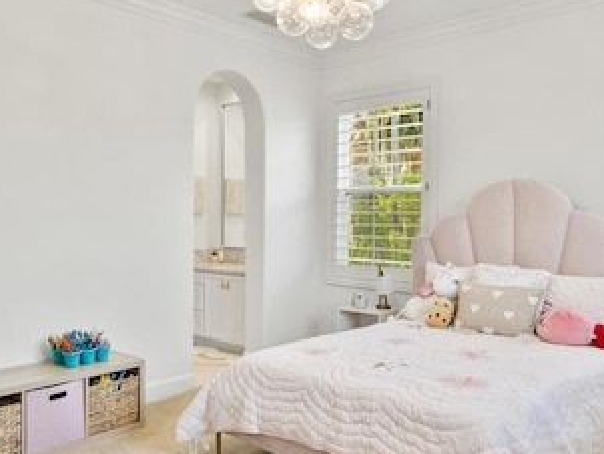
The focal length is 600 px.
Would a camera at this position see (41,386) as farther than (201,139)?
No

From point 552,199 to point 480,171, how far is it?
0.61 meters

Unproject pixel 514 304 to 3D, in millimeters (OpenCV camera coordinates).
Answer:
(1235, 452, 3639)

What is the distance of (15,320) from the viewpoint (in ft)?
11.2

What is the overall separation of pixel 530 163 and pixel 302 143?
6.17ft

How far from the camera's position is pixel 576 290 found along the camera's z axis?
3.69m

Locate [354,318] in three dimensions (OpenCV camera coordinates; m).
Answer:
(0.43, 0.77, 5.18)

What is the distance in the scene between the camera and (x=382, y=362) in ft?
9.65

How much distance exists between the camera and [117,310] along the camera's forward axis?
3.94m

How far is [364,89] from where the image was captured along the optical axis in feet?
16.8

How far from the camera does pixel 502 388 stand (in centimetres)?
252

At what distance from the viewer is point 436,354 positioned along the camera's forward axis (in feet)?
10.2

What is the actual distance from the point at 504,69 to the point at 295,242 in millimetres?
2116

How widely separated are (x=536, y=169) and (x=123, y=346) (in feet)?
10.0

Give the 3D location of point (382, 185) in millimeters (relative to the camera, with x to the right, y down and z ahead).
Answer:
(650, -342, 5061)

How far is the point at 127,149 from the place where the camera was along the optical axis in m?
3.97

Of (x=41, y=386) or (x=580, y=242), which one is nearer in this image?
(x=41, y=386)

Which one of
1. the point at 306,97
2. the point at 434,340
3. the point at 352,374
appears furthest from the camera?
the point at 306,97

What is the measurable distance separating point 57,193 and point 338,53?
2.76 m

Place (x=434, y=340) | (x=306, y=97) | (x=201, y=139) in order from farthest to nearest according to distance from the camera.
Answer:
1. (x=201, y=139)
2. (x=306, y=97)
3. (x=434, y=340)

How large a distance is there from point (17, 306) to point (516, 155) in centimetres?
343

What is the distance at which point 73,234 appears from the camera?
369 cm

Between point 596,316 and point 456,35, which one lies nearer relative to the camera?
point 596,316
